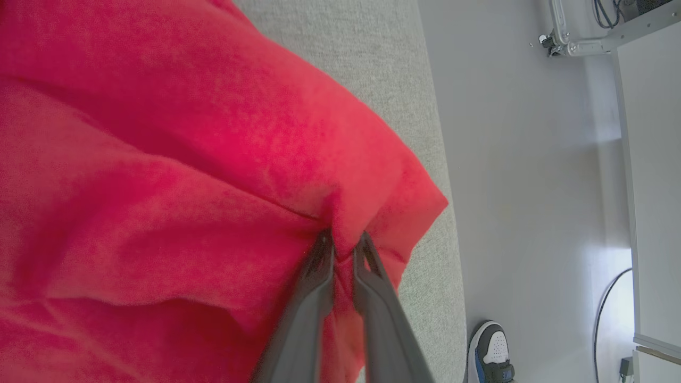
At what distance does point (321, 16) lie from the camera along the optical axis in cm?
15.9

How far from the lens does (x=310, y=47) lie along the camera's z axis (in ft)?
0.504

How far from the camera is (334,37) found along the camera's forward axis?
0.162 meters

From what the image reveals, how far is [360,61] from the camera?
6.58 inches
